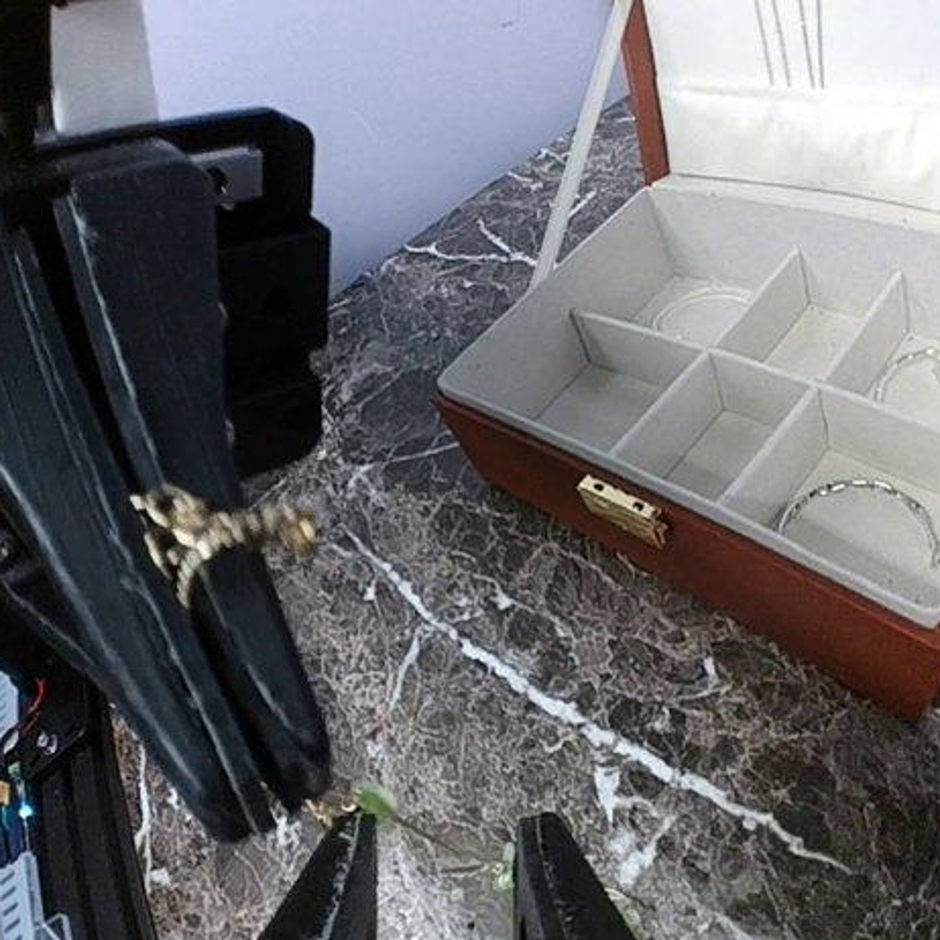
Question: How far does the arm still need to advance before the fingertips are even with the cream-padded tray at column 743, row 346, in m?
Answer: 0.225 m

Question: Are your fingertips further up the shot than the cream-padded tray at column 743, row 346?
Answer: no

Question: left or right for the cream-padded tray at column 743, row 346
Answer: right

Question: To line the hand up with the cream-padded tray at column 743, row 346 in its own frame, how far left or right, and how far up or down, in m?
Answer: 0.133 m to the right; 0.021 m up

